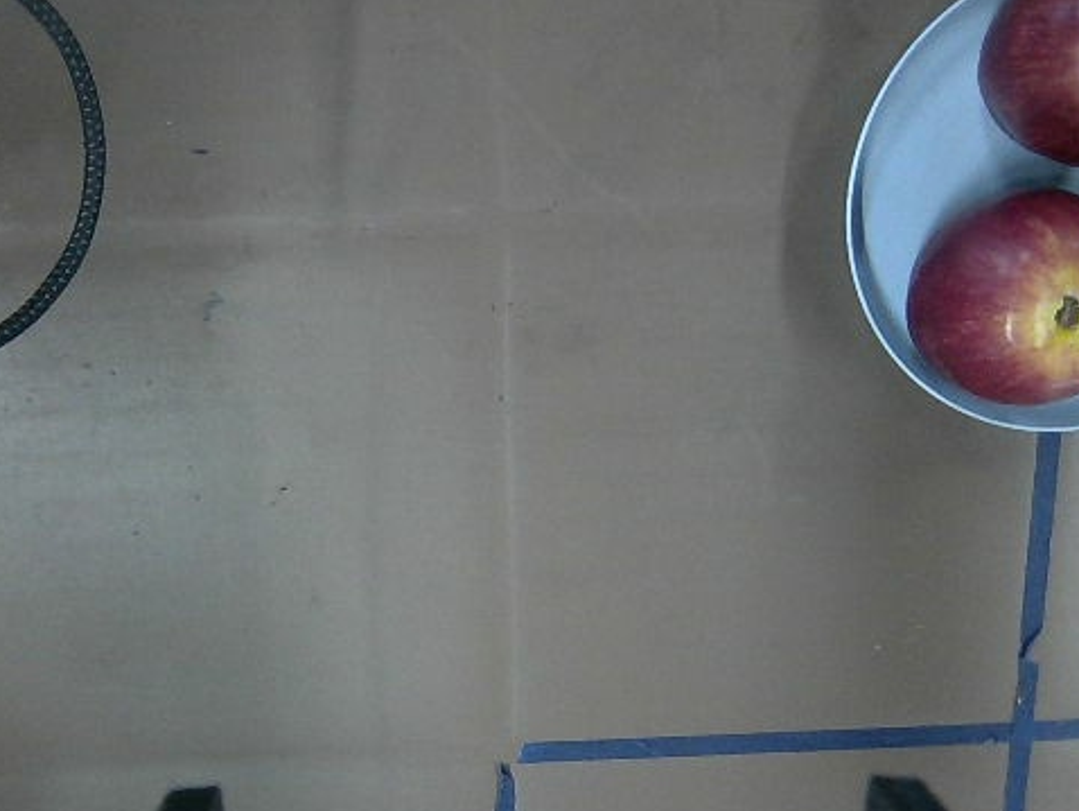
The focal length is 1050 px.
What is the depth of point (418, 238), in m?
0.426
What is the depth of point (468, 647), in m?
0.464
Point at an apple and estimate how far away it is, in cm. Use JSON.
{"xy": [1030, 294], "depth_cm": 36.4}
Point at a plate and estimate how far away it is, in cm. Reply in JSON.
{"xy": [935, 157], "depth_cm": 41.7}
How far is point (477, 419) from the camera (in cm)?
44.2
